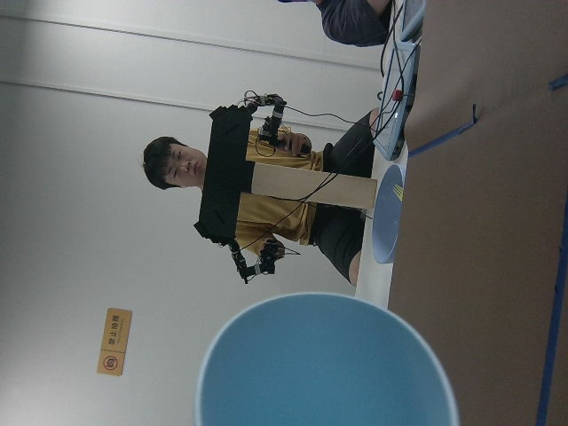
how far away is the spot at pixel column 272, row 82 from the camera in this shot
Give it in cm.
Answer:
About 265.6 centimeters.
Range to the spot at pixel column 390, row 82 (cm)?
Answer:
About 120.5 centimeters.
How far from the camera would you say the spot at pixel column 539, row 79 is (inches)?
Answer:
About 14.6 inches.
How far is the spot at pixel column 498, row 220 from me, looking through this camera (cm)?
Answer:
About 40.6 centimeters.
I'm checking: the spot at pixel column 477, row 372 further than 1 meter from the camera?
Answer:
No.
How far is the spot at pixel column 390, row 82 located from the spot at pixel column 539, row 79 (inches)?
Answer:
About 34.6 inches.
